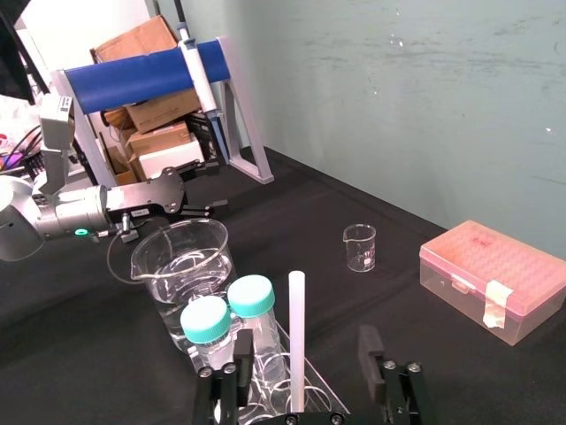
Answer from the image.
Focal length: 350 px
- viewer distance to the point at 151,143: 176 centimetres
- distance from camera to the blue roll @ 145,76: 57 centimetres
